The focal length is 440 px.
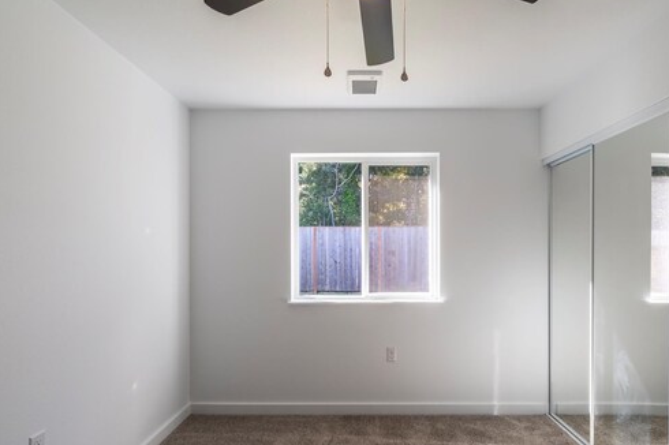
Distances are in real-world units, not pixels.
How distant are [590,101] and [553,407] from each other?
2.29 m

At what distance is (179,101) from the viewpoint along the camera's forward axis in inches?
135

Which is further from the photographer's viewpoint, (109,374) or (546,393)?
(546,393)

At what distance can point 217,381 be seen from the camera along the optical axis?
3535 mm

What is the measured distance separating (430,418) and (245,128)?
2719 millimetres

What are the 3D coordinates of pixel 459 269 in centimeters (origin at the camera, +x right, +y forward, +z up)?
(101, 344, -38)

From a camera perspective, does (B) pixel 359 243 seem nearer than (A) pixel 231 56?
No

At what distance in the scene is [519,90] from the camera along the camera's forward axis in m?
3.03

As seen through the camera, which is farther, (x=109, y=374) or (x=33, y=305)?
(x=109, y=374)

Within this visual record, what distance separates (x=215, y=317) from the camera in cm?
356

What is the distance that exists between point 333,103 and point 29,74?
76.5 inches

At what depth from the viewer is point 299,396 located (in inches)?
137

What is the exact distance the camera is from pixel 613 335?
2.40m

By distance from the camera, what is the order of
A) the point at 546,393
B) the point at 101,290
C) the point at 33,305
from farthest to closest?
the point at 546,393
the point at 101,290
the point at 33,305

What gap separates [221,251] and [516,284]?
238 cm

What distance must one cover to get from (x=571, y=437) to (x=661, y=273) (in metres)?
1.55

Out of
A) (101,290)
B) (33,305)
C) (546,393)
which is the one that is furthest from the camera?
(546,393)

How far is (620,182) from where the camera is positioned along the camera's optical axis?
2.36m

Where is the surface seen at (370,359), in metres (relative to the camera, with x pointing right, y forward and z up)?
(0.29, 3.45, -1.10)

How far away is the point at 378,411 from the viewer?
11.2 feet

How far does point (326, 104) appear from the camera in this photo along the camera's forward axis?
11.2ft

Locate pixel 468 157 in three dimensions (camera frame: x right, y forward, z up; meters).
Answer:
(1.09, 3.47, 0.52)

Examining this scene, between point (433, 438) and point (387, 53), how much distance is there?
2.52 m
